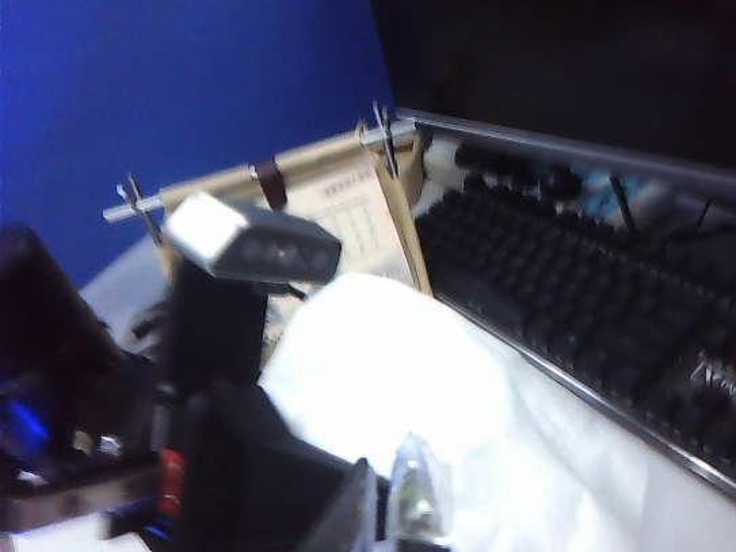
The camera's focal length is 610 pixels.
1. Is the separation between the black keyboard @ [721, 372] and the tool tip below 800 millimetres?
yes
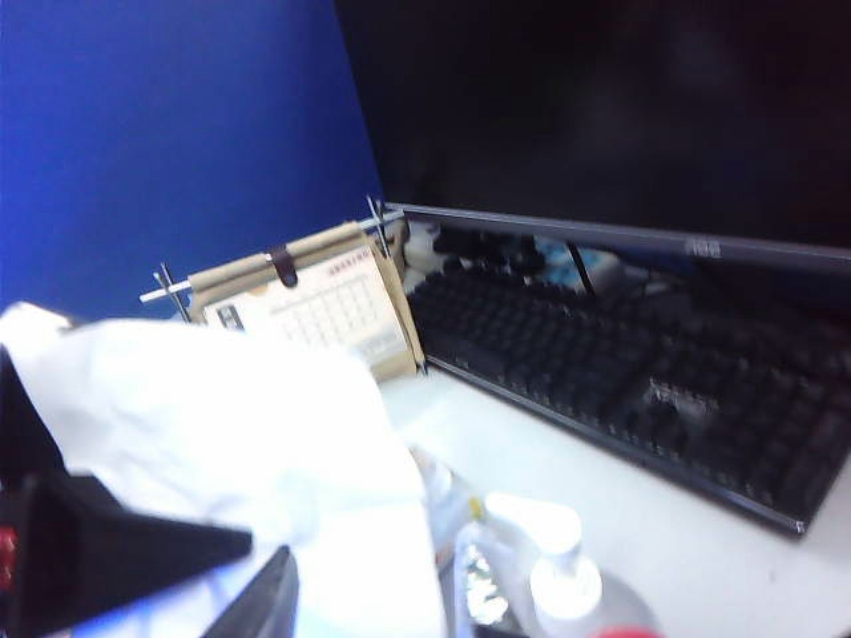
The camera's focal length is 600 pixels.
2. Is the separation between the black keyboard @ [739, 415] and the tool tip below 600 millimetres?
yes
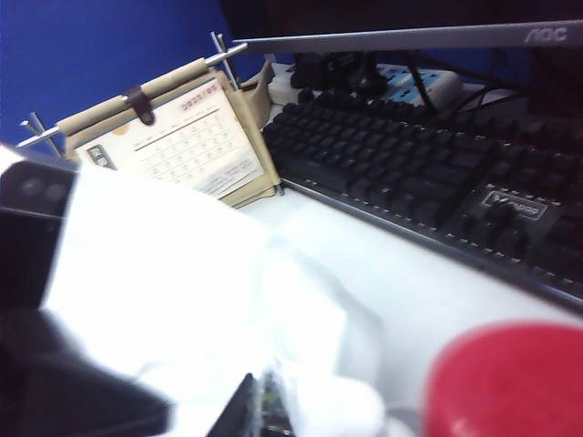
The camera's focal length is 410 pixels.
3. Is the separation between the black keyboard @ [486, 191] and the tool tip below 180 millimetres?
no
